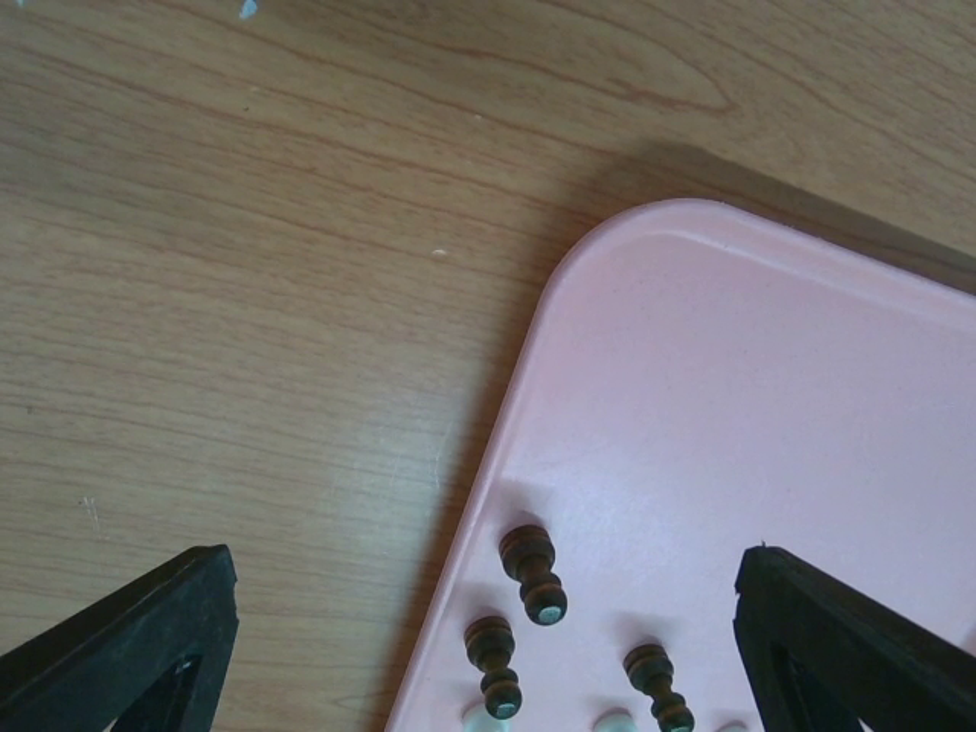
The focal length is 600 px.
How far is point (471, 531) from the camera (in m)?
0.166
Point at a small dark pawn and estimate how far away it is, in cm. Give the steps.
Position in the image: (526, 549)
Edge pixels: (520, 528), (548, 624)
Size in pixels = sqrt((548 - 520)**2 + (624 - 528)**2) = 100 px
True size ~ 2.8 cm
Distance = focal length * true size / size in pixels = 600 * 2.8 / 100 = 16.8 cm
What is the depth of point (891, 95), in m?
0.147
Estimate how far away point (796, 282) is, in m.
0.159
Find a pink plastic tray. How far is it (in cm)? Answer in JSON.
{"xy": [734, 382], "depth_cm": 16.9}
